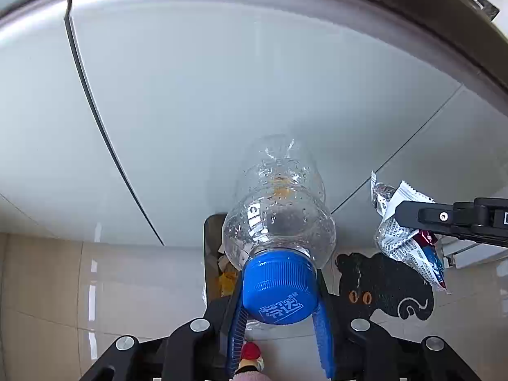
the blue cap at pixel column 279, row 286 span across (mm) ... 28
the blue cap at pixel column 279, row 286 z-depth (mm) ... 86
